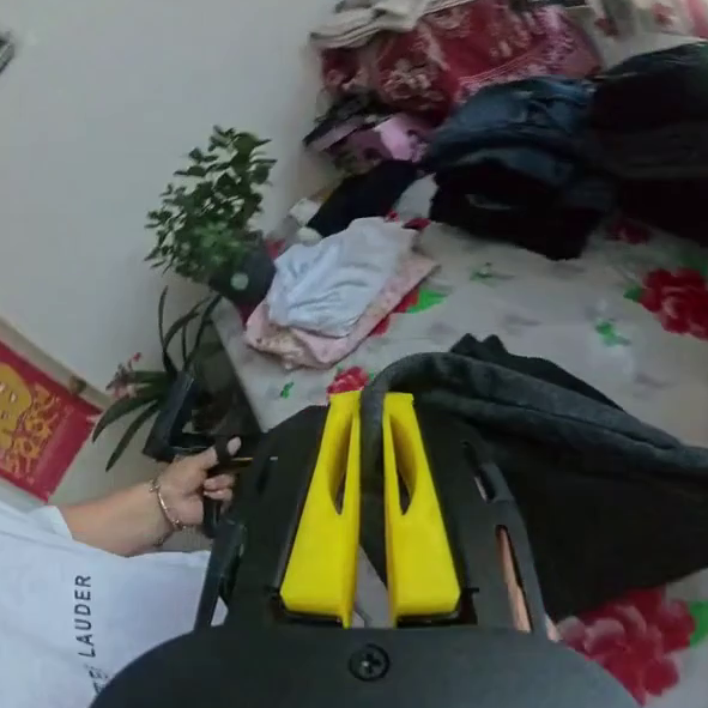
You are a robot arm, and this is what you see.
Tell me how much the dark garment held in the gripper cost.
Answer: Can't tell from the photo.
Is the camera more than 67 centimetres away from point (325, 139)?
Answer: yes
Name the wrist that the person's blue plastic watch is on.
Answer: There's no blue plastic watch in view; the visible wrist has a thin metallic-looking bracelet on it.
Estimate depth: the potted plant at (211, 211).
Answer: 84.6 centimetres
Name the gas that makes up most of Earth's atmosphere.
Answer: Nitrogen
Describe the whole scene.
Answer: A gripper with yellow fingers holds a dark garment over a surface covered in a pale sheet with red flowers. Stacks of folded clothes sit on the sheet, and leafy plants stand near a plain pale wall. A person in a white top with lettering reaches in from the left.
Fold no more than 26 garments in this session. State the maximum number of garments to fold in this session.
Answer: 26 garments
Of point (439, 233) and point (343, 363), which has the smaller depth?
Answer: point (343, 363)
